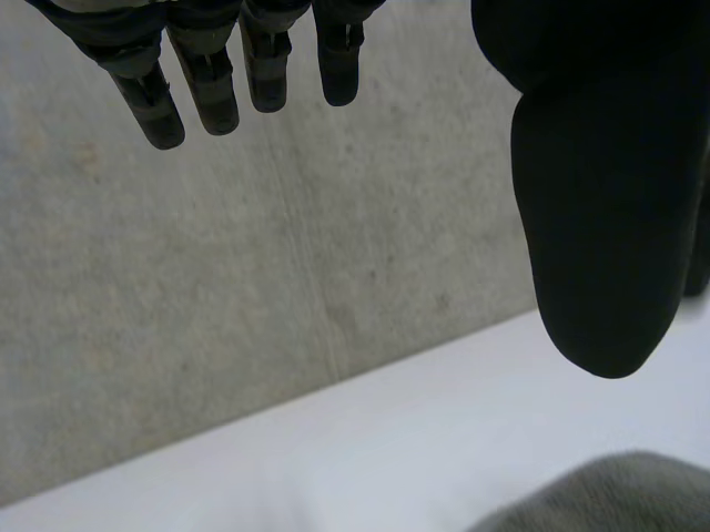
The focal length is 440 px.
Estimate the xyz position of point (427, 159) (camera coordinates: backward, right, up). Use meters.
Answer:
(-0.748, 0.123, 0.190)

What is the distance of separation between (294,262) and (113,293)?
0.826 feet

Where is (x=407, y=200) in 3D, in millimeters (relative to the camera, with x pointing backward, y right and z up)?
(-741, 88, 119)

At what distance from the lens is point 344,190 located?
27.32 inches

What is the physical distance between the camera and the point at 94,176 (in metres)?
0.556

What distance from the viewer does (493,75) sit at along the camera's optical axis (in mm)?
783

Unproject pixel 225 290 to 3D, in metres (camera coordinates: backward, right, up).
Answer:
(-0.637, -0.191, -0.031)

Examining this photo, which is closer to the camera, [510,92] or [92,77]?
[92,77]

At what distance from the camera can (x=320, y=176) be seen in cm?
67.6

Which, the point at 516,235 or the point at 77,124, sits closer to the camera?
the point at 77,124

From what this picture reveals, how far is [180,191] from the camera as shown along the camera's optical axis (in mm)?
599

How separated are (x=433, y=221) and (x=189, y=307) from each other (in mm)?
424

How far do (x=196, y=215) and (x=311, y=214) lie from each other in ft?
0.551

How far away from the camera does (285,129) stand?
2.126 feet

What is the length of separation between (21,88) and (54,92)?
0.033m

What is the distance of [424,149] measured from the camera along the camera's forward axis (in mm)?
744

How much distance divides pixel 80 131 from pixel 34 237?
145 mm

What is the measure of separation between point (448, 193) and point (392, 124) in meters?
0.158

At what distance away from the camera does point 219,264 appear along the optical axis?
0.630 m

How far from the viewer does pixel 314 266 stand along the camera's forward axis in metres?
0.687
